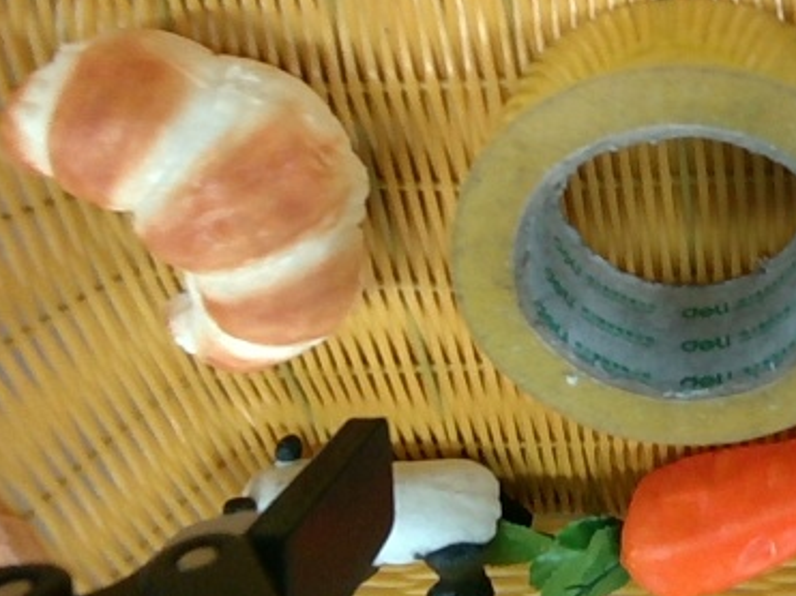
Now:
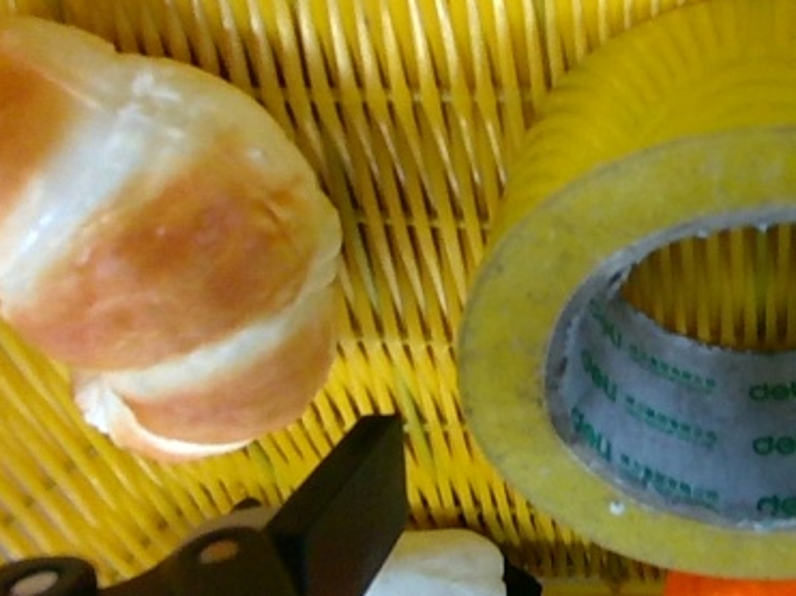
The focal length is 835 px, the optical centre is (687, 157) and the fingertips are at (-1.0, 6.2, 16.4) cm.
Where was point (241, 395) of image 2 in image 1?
[296, 300]
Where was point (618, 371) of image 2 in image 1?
[577, 290]
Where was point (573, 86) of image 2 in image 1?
[534, 72]
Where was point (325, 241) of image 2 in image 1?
[357, 185]
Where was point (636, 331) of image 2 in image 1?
[593, 267]
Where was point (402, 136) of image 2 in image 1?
[412, 117]
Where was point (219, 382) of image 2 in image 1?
[281, 288]
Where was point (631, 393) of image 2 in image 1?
[586, 305]
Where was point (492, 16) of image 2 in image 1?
[476, 24]
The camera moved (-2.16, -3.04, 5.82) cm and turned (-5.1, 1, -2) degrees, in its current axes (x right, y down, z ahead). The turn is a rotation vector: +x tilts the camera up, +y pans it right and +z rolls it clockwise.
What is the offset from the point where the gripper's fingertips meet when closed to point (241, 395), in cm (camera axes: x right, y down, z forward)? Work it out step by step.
Same point in image 1: (296, 300)
Lens distortion: small
With the camera's turn undone = (296, 300) rotated by (5.1, -1, 2) degrees = (279, 211)
Shift in y = 211 - 395 = -184 px
Pixels from centre = 211 - 157 = 54 px
Depth = (focal length × move down - pixels from centre × move ahead) / shift = (835 × (-3.04) - 54 × 5.82) / (-184) = (-2538.4 - 314.28) / (-184) = -2852.68 / (-184) = 15.5 cm
Right of the camera = (x - centre x) × depth / focal length = (241 - 687) × 15.5 / 835 = -8.3 cm
Down from the camera = (y - centre y) × depth / focal length = (395 - 157) × 15.5 / 835 = 4.4 cm
Offset = (right, down, depth) - fingertips = (-8.3, 4.4, 15.5) - (-1.0, 6.2, 16.4) = (-7.3, -1.8, -0.9) cm
Between the fingers? no
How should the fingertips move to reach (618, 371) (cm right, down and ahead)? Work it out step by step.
Same point in image 1: (577, 290)
Lens distortion: small
With the camera's turn undone = (577, 290) rotated by (5.1, -1, 2) degrees = (560, 211)
Shift in y = 211 - 371 = -160 px
Pixels from centre = 211 - 157 = 54 px
Depth = (focal length × move down - pixels from centre × move ahead) / shift = (835 × (-3.04) - 54 × 5.82) / (-160) = (-2538.4 - 314.28) / (-160) = -2852.68 / (-160) = 17.8 cm
Right of the camera = (x - centre x) × depth / focal length = (618 - 687) × 17.8 / 835 = -1.5 cm
Down from the camera = (y - centre y) × depth / focal length = (371 - 157) × 17.8 / 835 = 4.6 cm
Offset = (right, down, depth) - fingertips = (-1.5, 4.6, 17.8) - (-1.0, 6.2, 16.4) = (-0.5, -1.6, 1.4) cm
Between the fingers? no
